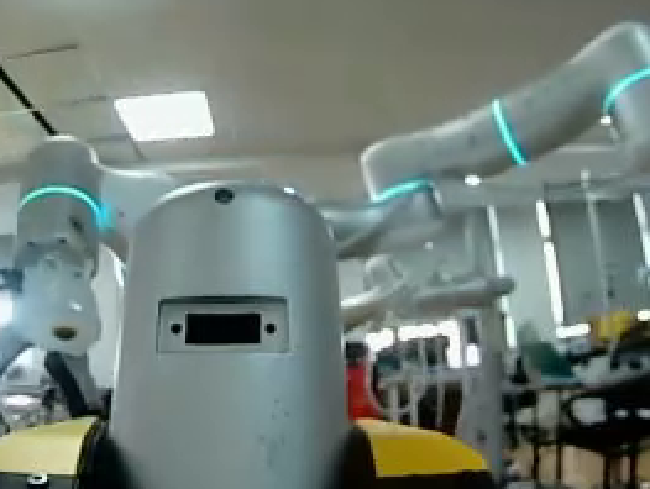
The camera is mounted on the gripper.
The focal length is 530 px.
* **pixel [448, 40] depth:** 9.4 feet
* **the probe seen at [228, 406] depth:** 0.3 feet
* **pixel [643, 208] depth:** 15.5 feet
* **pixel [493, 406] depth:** 7.0 feet
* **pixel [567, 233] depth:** 15.8 feet
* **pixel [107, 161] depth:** 12.7 feet
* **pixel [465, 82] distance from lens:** 11.0 feet
